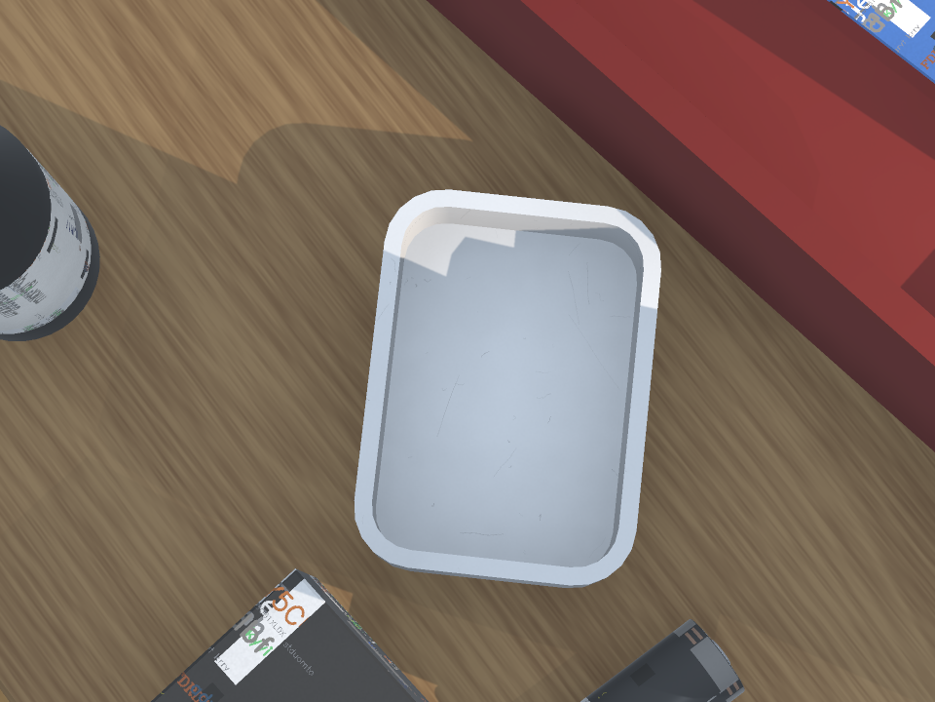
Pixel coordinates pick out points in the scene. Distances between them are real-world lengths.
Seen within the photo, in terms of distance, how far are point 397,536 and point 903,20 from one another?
0.687 ft

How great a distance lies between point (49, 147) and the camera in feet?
1.999

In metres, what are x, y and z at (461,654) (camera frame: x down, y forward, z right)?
(0.091, 0.586, -0.002)

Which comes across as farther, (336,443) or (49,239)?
(336,443)

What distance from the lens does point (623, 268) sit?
60.1 cm

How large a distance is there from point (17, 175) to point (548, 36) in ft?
0.492

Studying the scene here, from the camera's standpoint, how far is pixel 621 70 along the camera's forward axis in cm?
53.5

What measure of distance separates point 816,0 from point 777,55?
0.022 metres

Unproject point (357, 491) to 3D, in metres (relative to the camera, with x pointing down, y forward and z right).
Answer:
(0.041, 0.567, -0.032)

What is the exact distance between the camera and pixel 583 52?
0.536 m

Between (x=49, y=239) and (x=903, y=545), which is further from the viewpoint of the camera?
(x=903, y=545)

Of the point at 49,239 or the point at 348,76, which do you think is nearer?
the point at 49,239

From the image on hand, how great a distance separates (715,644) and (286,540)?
0.431ft

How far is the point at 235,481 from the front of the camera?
1.949 feet

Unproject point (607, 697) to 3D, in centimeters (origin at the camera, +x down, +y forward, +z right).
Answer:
(9.9, 56.3, 4.0)

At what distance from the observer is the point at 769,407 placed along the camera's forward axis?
0.597 meters

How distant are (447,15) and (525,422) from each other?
0.129 m

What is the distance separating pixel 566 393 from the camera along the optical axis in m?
0.595

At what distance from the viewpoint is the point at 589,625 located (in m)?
0.588

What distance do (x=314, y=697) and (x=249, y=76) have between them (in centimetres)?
20.5

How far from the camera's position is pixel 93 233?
600 millimetres
